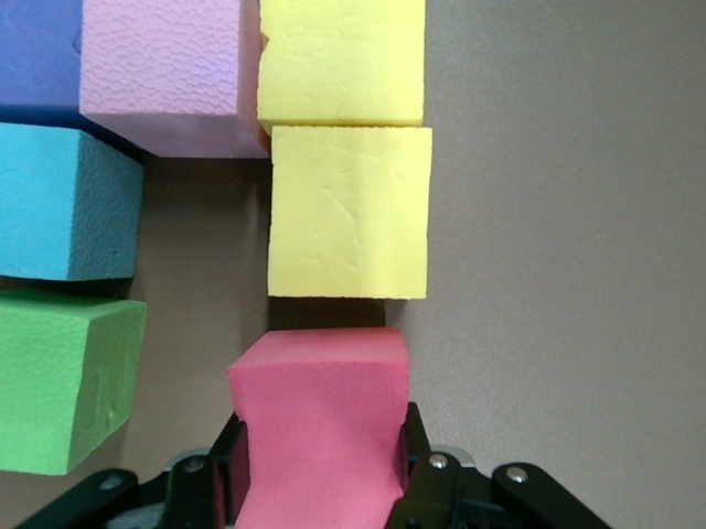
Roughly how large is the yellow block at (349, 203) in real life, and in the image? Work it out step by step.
Actual size ≈ 6.3 cm
Opposite edges: (347, 297), (352, 128)
Size in pixels = sqrt((352 - 347)^2 + (297 - 128)^2) = 169 px
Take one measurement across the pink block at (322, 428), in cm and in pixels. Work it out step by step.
Actual size ≈ 4.9 cm
Opposite edges: (248, 428), (399, 428)
Size in pixels = 399 - 248 = 151 px
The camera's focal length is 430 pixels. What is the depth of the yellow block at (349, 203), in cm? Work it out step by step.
Depth = focal length * actual size / size in pixels = 430 * 6.3 / 169 = 16.0 cm
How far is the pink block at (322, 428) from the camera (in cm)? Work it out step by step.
Depth = focal length * actual size / size in pixels = 430 * 4.9 / 151 = 14.0 cm
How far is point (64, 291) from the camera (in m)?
0.218
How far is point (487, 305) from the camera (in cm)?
21.5
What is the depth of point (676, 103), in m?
0.217
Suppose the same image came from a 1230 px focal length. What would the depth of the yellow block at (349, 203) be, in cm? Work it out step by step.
Depth = focal length * actual size / size in pixels = 1230 * 6.3 / 169 = 45.9 cm
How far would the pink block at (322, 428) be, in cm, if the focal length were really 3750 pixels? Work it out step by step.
Depth = focal length * actual size / size in pixels = 3750 * 4.9 / 151 = 121.7 cm
